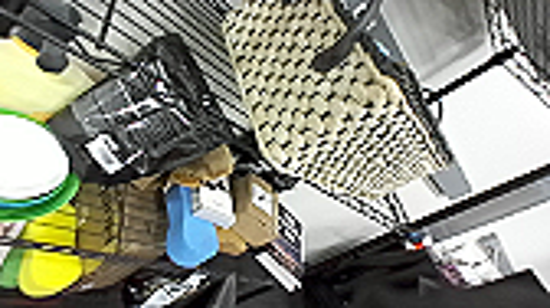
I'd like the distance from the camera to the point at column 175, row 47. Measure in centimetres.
54.6 centimetres from the camera.
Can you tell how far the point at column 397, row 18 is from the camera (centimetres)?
Somewhere near 71.4 centimetres.
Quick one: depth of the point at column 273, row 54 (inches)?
It's 15.0 inches away.
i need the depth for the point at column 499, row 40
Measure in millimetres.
Estimated at 795 millimetres.
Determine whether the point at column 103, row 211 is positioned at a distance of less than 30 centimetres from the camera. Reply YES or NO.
NO
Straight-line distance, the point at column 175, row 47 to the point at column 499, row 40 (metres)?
About 0.848 metres, straight-line.
